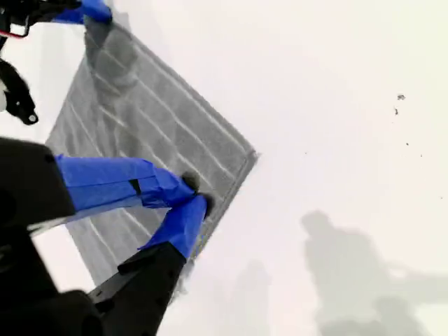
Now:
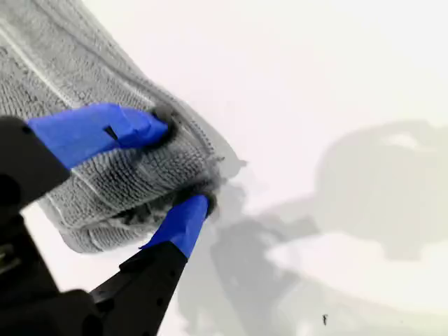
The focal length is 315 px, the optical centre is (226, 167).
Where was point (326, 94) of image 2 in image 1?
[295, 230]
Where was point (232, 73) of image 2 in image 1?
[249, 210]
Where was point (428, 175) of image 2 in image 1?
[353, 289]
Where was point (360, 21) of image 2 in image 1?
[308, 195]
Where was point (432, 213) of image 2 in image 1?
[358, 315]
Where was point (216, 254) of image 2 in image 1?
[238, 320]
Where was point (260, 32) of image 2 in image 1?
[262, 192]
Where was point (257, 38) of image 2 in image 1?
[261, 195]
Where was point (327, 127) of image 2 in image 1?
[297, 249]
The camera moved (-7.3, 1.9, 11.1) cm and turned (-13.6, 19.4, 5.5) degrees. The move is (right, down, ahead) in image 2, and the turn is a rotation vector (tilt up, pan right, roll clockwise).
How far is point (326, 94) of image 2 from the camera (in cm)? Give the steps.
In image 1: (295, 230)
Lens distortion: small
With the camera's turn undone = (295, 230) rotated by (13.6, -19.4, -5.5) degrees = (188, 152)
Parallax in x = 188 − 326 = -138 px
Pixels from centre = 188 − 226 = -38 px
Depth = (focal length × move right − pixels from centre × move ahead) / parallax = (315 × (-7.3) − (-38) × 11.1) / (-138) = (-2299.5 − (-421.8)) / (-138) = -1877.7 / (-138) = 13.6 cm
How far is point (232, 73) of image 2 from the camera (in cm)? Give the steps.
In image 1: (249, 210)
Lens distortion: small
With the camera's turn undone = (249, 210) rotated by (13.6, -19.4, -5.5) degrees = (141, 137)
Parallax in x = 141 − 232 = -91 px
Pixels from centre = 141 − 226 = -85 px
Depth = (focal length × move right − pixels from centre × move ahead) / parallax = (315 × (-7.3) − (-85) × 11.1) / (-91) = (-2299.5 − (-943.5)) / (-91) = -1356 / (-91) = 14.9 cm
